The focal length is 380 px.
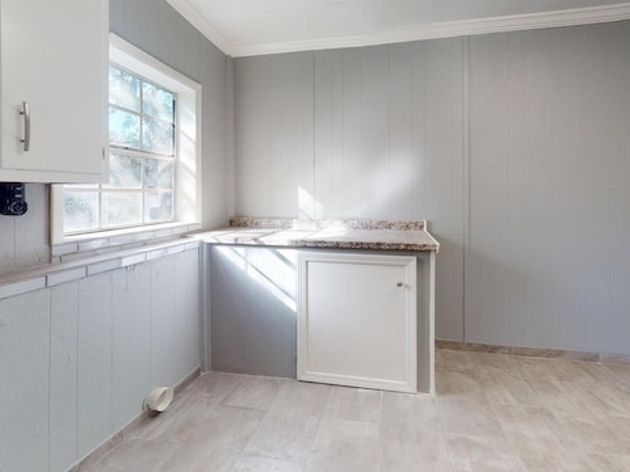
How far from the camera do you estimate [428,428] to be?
194cm

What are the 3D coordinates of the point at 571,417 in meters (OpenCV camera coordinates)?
(1.41, 0.99, 1.99)

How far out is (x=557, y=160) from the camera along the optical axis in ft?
8.89

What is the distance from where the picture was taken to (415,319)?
2240mm

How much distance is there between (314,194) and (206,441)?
197 centimetres

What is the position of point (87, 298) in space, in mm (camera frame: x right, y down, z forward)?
(-983, 271, 1693)

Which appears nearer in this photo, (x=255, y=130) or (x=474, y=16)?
(x=474, y=16)

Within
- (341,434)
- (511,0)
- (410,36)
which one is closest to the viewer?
(341,434)

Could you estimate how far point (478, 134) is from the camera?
9.36ft

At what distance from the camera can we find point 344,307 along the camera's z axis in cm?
237

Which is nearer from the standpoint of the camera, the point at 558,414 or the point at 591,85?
the point at 558,414

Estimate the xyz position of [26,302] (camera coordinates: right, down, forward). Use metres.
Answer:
(-1.04, 0.24, 1.42)

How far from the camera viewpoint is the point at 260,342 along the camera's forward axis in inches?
101

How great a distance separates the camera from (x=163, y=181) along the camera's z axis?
2684mm

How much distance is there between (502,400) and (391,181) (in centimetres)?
173

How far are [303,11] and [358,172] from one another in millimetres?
1231

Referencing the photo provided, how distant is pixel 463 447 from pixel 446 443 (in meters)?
0.08

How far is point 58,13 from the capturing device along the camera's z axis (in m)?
1.35

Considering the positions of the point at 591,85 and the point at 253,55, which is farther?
the point at 253,55

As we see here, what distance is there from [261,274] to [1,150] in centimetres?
156

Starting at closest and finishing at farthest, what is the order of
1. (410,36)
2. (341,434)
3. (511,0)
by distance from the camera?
1. (341,434)
2. (511,0)
3. (410,36)

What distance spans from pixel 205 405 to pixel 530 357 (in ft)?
7.71

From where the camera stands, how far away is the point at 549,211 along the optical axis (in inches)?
108
